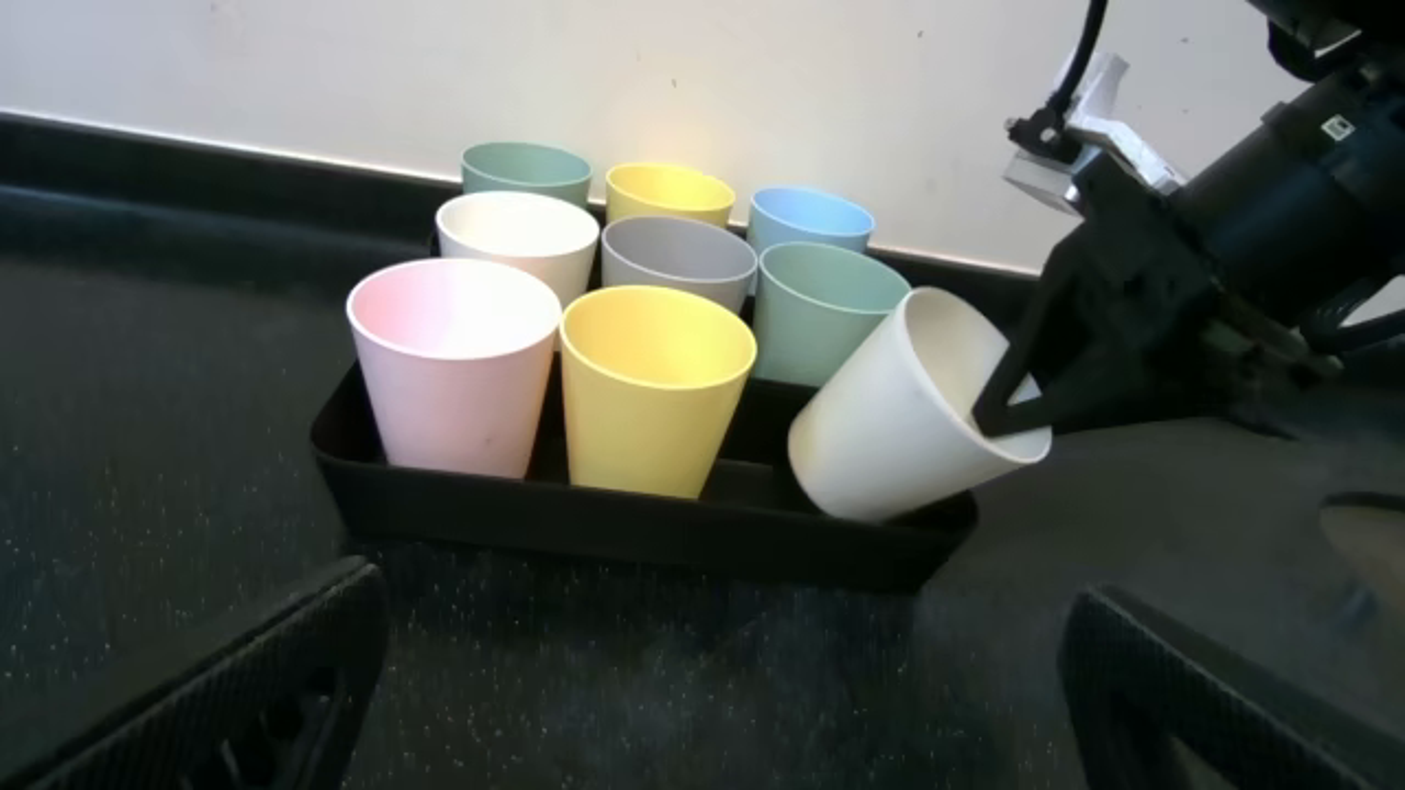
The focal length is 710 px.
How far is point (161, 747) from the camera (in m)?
0.06
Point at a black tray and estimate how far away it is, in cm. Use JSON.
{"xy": [754, 534], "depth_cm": 27.6}
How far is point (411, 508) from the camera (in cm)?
26.8
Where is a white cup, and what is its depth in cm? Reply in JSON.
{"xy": [890, 448], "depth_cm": 26.2}
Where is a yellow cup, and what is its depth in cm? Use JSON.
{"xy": [655, 343], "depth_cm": 30.3}
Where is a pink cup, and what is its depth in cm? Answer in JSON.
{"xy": [455, 319], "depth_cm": 29.2}
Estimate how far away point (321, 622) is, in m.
0.08
